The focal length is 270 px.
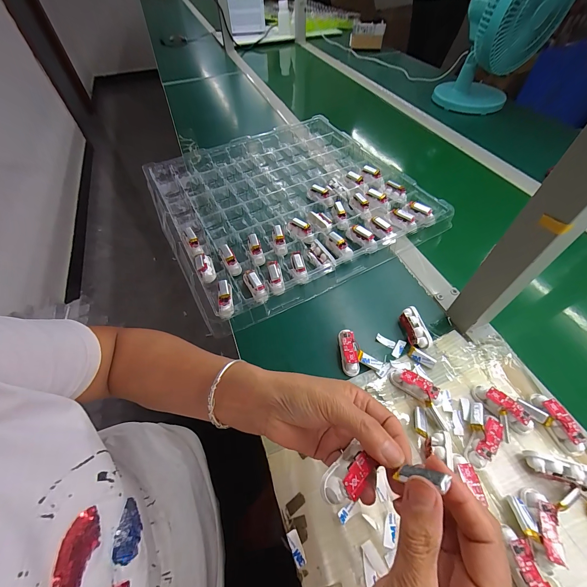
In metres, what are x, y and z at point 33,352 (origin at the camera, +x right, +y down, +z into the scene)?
(-0.212, 0.048, 0.224)

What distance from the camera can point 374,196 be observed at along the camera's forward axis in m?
0.535

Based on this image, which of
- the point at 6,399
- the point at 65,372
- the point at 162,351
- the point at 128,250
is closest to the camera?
the point at 6,399

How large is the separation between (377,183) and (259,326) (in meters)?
0.386

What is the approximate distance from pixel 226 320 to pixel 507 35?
2.999 ft

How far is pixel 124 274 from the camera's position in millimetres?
1571

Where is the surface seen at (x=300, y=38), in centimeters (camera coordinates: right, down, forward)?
(2.9, -112.3, 120.8)

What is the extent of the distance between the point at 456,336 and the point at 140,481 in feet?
1.441

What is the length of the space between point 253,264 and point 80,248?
1.522 metres

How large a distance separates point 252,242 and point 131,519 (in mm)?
375

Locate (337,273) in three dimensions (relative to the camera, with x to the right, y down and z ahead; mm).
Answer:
(72, -32, 446)

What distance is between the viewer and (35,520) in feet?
0.599

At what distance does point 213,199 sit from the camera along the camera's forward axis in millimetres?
562

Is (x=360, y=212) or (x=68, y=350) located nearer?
(x=68, y=350)

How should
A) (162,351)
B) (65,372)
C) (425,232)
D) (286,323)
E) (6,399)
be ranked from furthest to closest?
(425,232) → (286,323) → (162,351) → (65,372) → (6,399)

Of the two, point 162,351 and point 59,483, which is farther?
point 162,351

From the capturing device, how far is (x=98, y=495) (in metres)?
0.225

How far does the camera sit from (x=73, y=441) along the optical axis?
0.226 metres

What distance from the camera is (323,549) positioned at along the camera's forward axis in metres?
0.255

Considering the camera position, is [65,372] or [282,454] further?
[282,454]

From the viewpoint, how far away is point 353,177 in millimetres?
574

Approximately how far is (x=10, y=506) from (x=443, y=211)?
0.611 meters

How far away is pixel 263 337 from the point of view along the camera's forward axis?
39.7 cm
